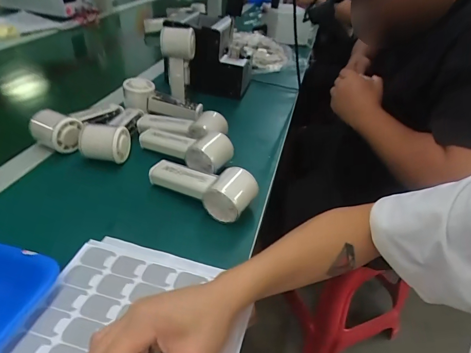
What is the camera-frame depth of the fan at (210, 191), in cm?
46.6
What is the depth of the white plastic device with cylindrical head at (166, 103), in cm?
65.2
